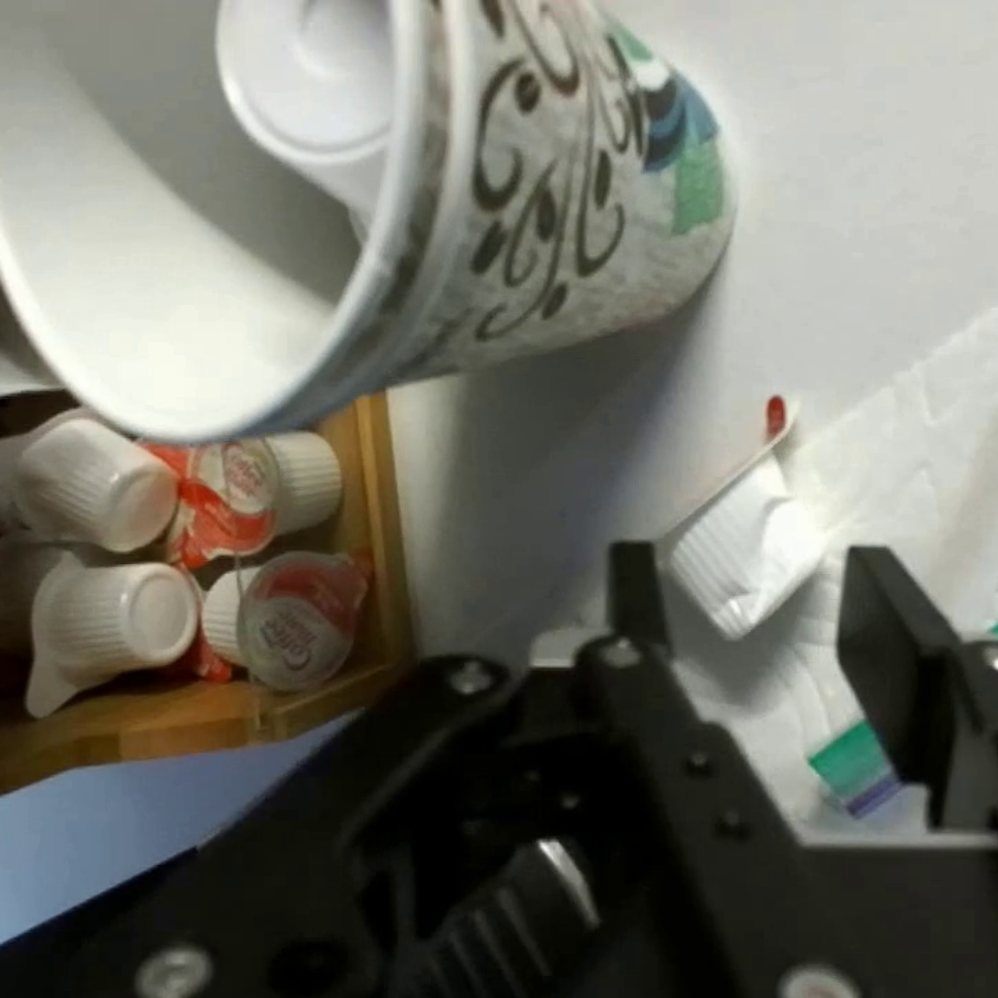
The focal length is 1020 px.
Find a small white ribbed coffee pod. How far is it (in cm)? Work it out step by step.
Location: (112, 625)
Endpoints: (33, 633), (187, 646)
Size in pixels = sqrt((187 - 33)^2 + (646 - 633)^2) = 155 px
Real size ≈ 3.8 cm
Distance from the camera = focal length * real size / size in pixels = 1020 * 3.8 / 155 = 25.0 cm
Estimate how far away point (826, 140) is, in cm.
20.6
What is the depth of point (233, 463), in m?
0.262
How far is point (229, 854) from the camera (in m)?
0.091
